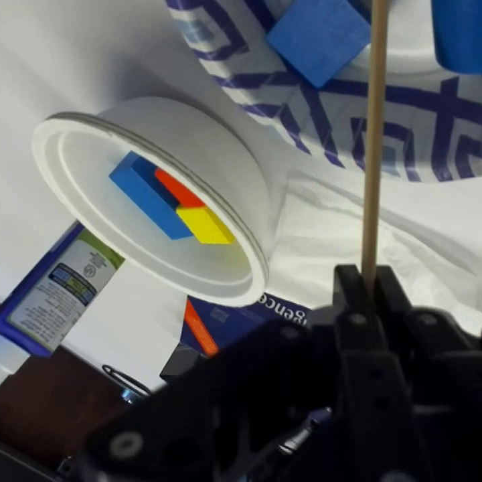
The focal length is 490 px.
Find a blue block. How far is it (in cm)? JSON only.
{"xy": [133, 175], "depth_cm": 29.7}
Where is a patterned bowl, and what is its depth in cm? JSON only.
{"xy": [470, 122], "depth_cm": 17.8}
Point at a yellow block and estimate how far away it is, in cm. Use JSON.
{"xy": [211, 231], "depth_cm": 30.2}
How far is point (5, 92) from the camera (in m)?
0.375
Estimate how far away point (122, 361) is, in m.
1.153
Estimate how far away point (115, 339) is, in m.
0.971
